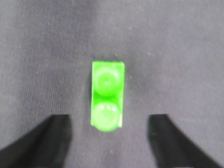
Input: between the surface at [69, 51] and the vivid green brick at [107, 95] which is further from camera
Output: the surface at [69, 51]
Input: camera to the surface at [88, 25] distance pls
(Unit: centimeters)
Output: 17.9 centimeters
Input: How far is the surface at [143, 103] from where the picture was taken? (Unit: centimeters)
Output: 19.0 centimeters
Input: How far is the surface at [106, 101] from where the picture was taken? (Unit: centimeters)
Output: 15.5 centimeters
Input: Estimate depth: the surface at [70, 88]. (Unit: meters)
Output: 0.188 meters
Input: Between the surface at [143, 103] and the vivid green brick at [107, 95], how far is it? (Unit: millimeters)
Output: 53 millimeters
